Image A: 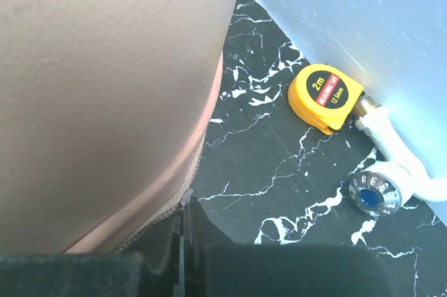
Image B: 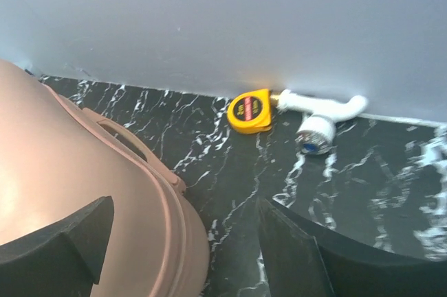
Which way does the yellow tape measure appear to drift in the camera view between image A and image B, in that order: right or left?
left
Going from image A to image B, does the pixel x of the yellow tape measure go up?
no
